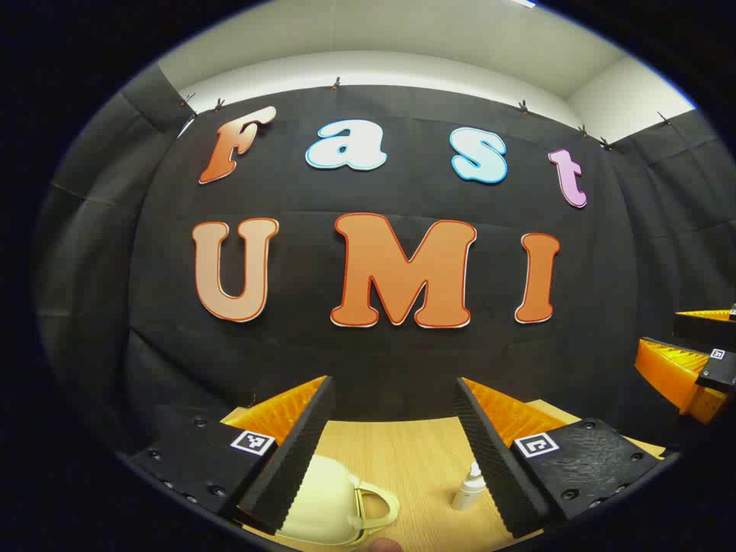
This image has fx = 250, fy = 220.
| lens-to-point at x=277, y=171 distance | 695 mm |
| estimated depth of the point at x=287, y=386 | 673 mm |
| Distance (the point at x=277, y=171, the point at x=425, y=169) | 468 mm |
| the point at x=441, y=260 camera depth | 653 mm |
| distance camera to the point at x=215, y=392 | 681 mm |
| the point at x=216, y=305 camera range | 681 mm |
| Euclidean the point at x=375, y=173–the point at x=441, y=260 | 353 mm |
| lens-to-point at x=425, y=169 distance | 669 mm |
